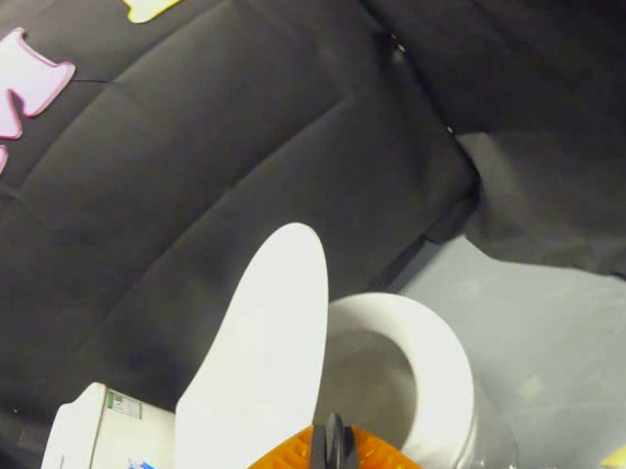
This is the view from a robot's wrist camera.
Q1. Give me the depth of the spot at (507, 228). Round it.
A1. approximately 0.80 metres

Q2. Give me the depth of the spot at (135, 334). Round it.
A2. approximately 0.78 metres

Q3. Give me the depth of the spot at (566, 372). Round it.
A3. approximately 0.47 metres

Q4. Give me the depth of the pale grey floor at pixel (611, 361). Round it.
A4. approximately 0.42 metres

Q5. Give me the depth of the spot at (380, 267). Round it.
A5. approximately 0.88 metres

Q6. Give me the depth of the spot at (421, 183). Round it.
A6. approximately 0.82 metres

